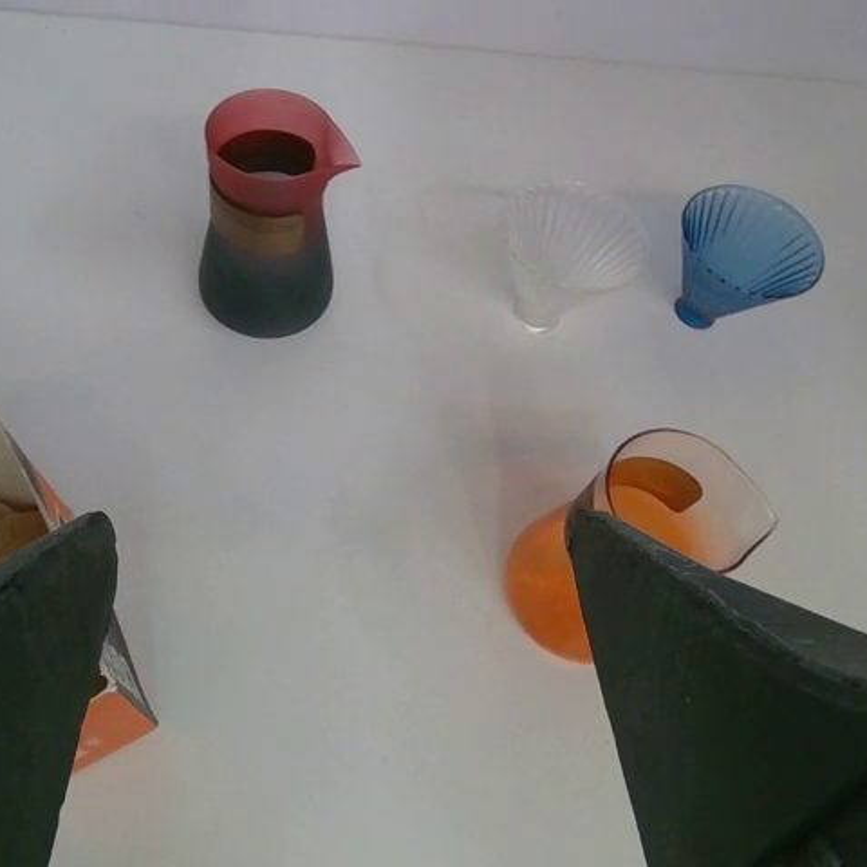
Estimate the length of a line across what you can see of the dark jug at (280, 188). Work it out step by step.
Physical size ≈ 14.7 cm
Endpoints: (274, 337), (284, 90)
Size in the image = √((284 − 274)² + (337 − 90)²) = 247 px
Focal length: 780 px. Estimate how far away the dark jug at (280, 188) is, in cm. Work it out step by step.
Distance = focal length × physical size / size in the image = 780 × 14.7 / 247 = 46.4 cm
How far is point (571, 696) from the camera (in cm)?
42.3
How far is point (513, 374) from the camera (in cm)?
52.1
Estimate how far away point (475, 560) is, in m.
0.454
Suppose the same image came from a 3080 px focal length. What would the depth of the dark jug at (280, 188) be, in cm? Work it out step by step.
Distance = focal length × physical size / size in the image = 3080 × 14.7 / 247 = 183.3 cm
